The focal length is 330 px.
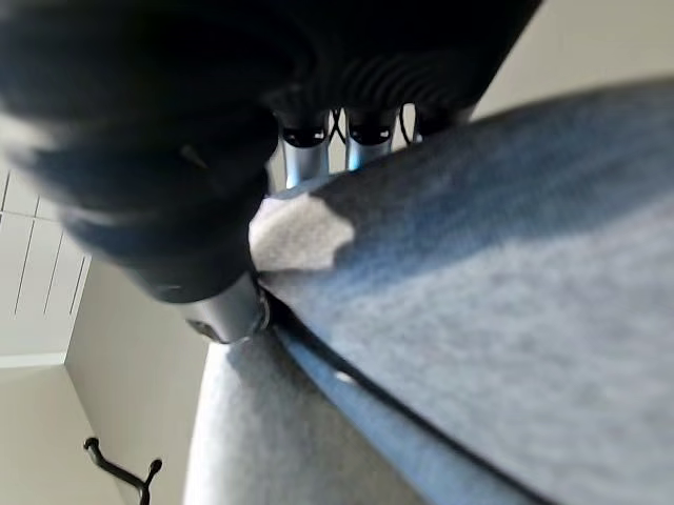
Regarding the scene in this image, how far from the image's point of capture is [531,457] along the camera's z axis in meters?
0.055

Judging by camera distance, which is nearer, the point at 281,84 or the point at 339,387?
the point at 281,84

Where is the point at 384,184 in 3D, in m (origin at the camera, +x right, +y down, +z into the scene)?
(0.016, -0.021, 0.085)

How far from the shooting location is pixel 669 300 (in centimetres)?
4.9

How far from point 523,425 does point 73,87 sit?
0.084 m

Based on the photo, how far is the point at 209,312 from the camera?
0.275ft

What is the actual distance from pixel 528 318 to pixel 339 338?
4.0cm

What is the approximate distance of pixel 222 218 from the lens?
0.066 meters

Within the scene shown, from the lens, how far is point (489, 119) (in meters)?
0.075

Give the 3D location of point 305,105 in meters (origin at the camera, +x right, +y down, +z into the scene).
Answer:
(-0.003, -0.032, 0.065)

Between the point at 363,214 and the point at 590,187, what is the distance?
45 millimetres

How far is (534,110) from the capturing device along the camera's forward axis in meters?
0.069

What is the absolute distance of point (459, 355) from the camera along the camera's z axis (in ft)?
0.212

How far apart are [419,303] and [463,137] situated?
0.040 metres

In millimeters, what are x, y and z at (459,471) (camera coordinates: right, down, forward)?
(25, 37, 61)

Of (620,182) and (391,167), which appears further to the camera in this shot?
(391,167)

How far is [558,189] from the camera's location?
60 mm

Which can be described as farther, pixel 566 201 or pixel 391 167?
pixel 391 167

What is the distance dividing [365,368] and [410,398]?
0.039 feet

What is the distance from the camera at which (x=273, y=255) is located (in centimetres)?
9.8

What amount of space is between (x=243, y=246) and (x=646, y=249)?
0.240ft
